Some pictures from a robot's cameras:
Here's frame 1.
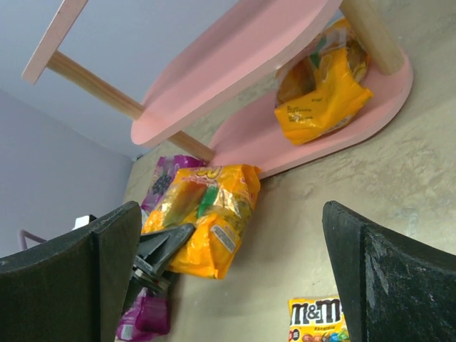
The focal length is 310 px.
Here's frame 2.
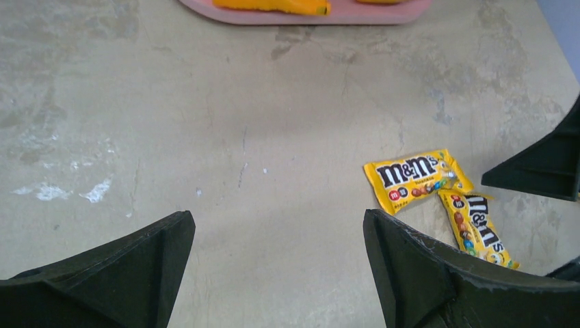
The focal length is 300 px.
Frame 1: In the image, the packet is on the right.
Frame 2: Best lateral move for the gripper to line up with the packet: right.
